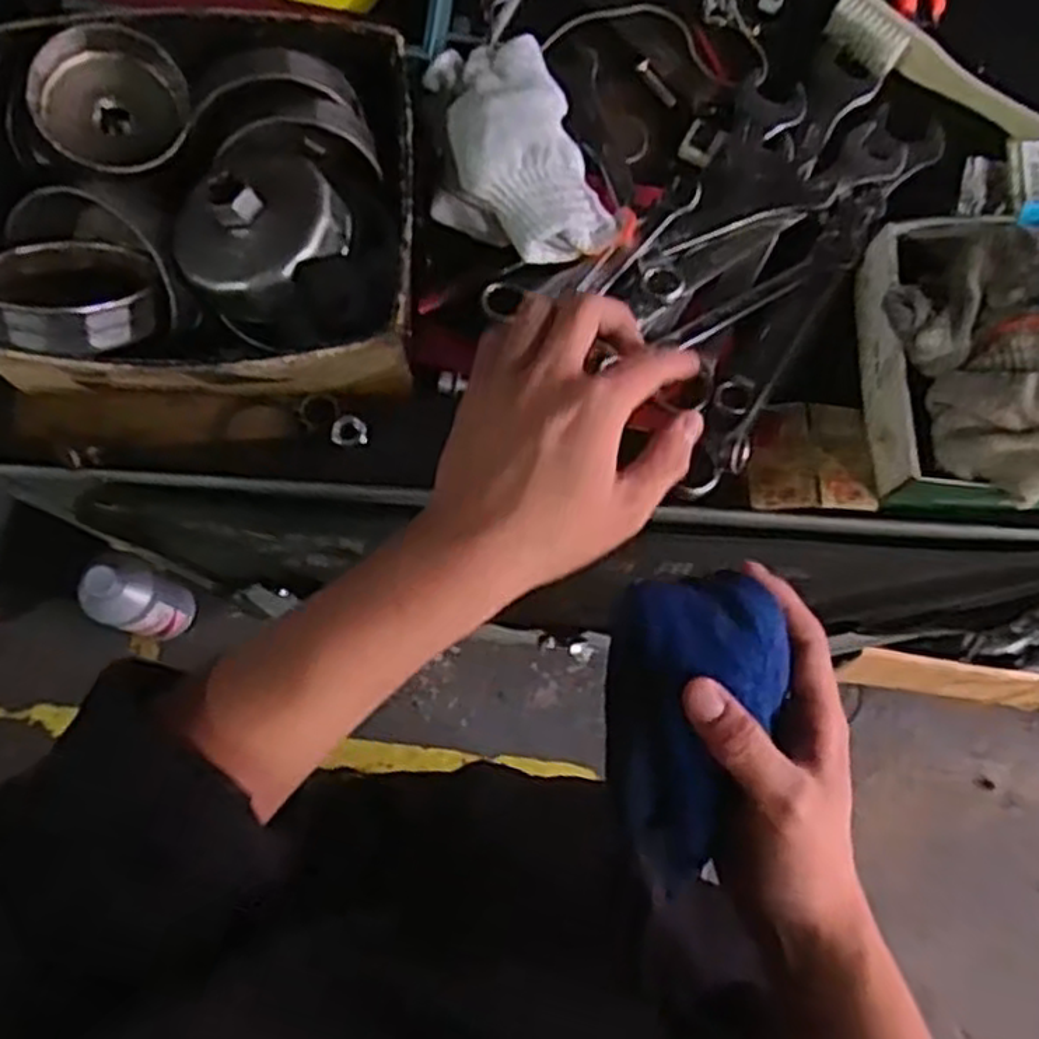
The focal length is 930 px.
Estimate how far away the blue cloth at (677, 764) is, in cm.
39.3
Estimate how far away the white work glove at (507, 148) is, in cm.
48.4
